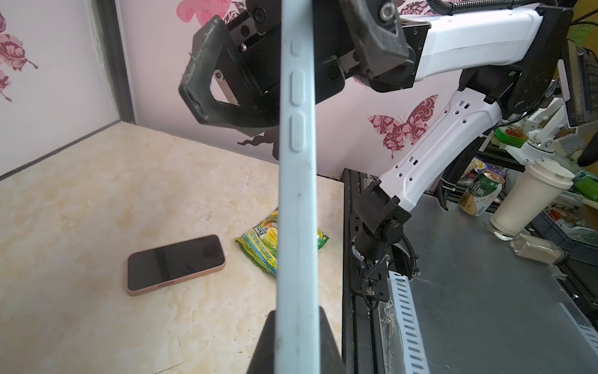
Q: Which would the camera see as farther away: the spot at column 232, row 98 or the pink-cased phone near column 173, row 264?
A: the pink-cased phone near column 173, row 264
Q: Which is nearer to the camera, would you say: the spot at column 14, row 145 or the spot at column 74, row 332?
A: the spot at column 74, row 332
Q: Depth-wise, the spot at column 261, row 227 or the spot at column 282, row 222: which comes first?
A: the spot at column 282, row 222
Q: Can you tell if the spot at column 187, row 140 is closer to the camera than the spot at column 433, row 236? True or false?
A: false
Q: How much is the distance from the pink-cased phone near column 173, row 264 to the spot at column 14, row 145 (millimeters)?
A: 480 mm
